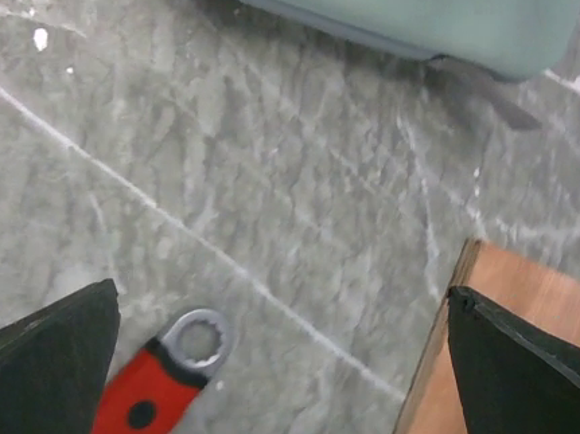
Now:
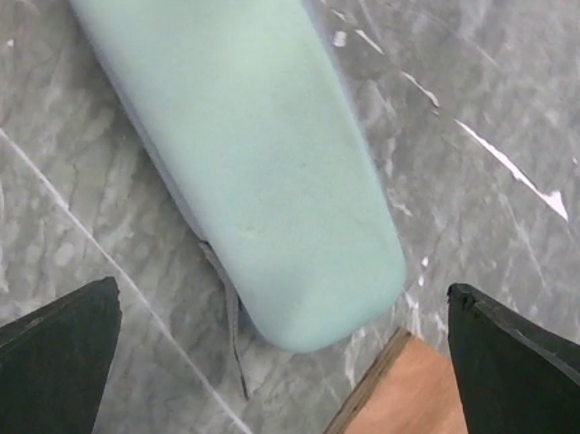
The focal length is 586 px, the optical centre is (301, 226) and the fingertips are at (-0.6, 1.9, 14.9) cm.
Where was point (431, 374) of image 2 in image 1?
[506, 273]
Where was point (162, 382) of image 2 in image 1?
[275, 339]
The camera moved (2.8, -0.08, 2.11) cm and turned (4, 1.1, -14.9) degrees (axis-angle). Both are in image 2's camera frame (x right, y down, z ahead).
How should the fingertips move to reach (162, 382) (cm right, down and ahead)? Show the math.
Match in image 1: (275, 339)
Lens distortion: small
With the camera's turn undone = (275, 339) rotated by (-4, -1.1, 14.9) degrees = (229, 370)
Shift in x = 229 − 162 = 67 px
Pixels from centre = 229 − 301 = -72 px
Depth = (focal length × move right − pixels from centre × move ahead) / shift = (586 × 2.8 − (-72) × 2.11) / 67 = (1640.8 − (-151.92)) / 67 = 1792.72 / 67 = 26.8 cm
Right of the camera = (x − centre x) × depth / focal length = (162 − 301) × 26.8 / 586 = -6.4 cm
Down from the camera = (y − centre y) × depth / focal length = (382 − 226) × 26.8 / 586 = 7.1 cm
From the fingertips = (right, down, depth) − fingertips = (-6.4, 7.1, 26.8) − (-0.6, 1.9, 14.9) = (-5.8, 5.2, 11.9) cm
Is that point where the fingertips would close? no
